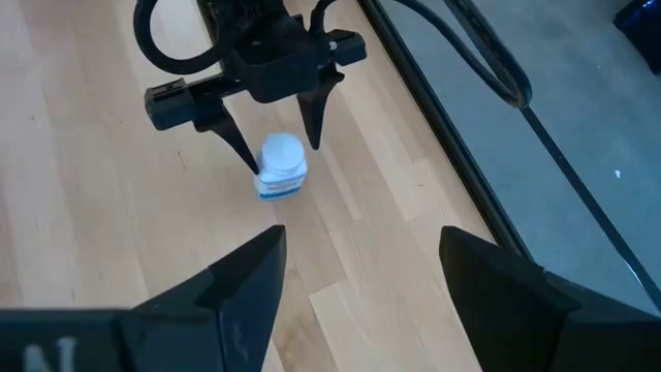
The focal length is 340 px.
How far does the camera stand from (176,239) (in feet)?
1.122

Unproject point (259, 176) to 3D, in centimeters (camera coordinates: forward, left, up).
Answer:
(31.9, 6.8, 0.7)

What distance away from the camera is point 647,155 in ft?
6.363

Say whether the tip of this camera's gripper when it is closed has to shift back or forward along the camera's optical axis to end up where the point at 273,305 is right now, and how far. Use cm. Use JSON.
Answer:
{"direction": "back", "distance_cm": 1.8}

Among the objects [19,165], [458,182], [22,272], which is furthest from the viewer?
[458,182]

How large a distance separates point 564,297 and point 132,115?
43.0 cm

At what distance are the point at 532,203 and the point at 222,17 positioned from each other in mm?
1786

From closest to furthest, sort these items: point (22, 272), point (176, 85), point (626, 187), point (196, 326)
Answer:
point (196, 326), point (176, 85), point (22, 272), point (626, 187)

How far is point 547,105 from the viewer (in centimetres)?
191.0

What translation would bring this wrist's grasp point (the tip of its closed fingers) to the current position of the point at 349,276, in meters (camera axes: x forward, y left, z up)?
(0.256, -0.010, -0.082)

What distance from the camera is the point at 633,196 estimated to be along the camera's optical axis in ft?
5.889

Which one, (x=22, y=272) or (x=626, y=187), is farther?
(x=626, y=187)

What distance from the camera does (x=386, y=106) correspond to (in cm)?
46.0

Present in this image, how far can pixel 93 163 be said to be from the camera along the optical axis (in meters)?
0.352

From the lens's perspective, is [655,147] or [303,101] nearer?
[303,101]

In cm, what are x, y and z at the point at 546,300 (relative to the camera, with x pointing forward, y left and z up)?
(6.1, -4.0, -2.1)

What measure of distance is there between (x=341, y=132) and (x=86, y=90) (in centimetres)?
30.2

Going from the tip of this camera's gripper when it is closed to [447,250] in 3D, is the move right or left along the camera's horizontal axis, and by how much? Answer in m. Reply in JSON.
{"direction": "right", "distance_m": 0.024}

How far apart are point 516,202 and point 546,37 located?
126.3 centimetres

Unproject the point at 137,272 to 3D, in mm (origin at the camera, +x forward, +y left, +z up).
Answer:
(323, 188, -86)

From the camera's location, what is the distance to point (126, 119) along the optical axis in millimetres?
377

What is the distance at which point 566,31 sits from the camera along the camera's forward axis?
2219mm

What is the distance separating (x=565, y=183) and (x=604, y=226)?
28.2cm

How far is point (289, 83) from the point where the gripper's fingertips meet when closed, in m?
0.144

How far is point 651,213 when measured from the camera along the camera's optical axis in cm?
177.8

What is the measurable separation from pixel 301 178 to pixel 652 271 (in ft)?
6.986

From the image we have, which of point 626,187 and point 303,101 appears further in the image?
point 626,187
